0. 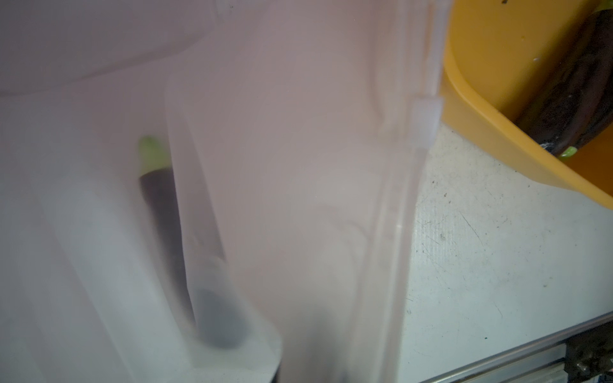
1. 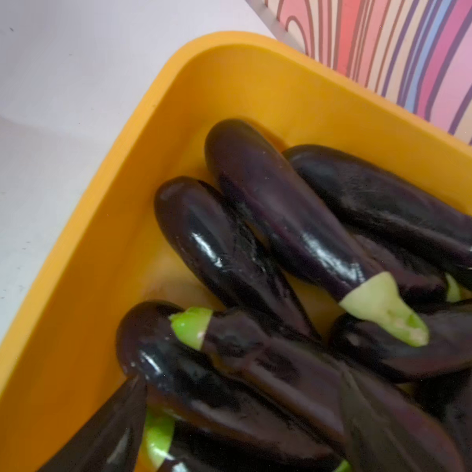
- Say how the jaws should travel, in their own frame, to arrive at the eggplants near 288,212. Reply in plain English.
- Roughly 2.0 cm to the right, 3.9 cm up and 5.9 cm forward.
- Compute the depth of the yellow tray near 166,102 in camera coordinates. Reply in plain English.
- Looks like 12.6 cm.
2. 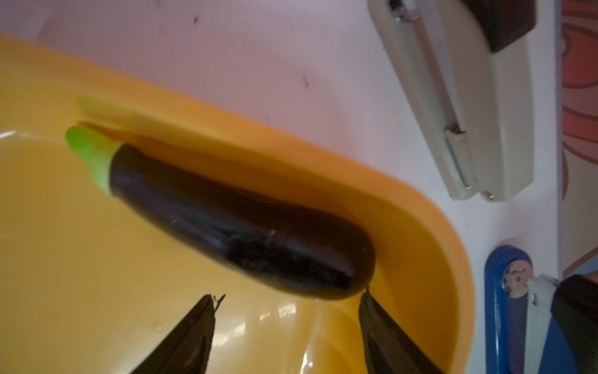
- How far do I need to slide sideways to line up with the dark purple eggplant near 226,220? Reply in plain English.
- 2.8 cm to the left, approximately.
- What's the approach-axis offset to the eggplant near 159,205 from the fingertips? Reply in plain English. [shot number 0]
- That'd be 8.4 cm.
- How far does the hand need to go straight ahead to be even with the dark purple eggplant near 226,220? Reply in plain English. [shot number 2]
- I'd say 1.3 cm.
